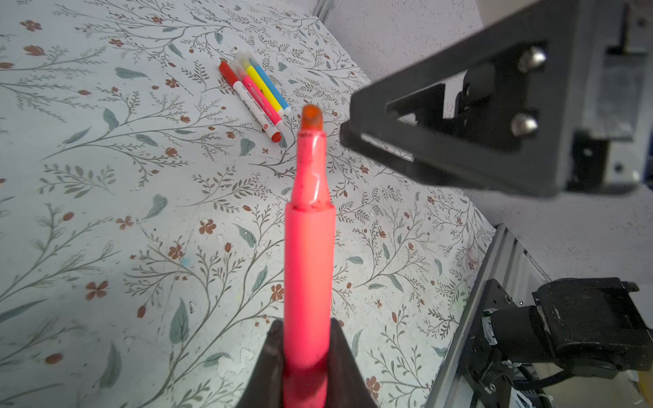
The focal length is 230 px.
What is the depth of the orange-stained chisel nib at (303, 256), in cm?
6.7
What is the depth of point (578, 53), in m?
0.07
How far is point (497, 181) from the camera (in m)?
0.09
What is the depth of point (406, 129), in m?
0.10
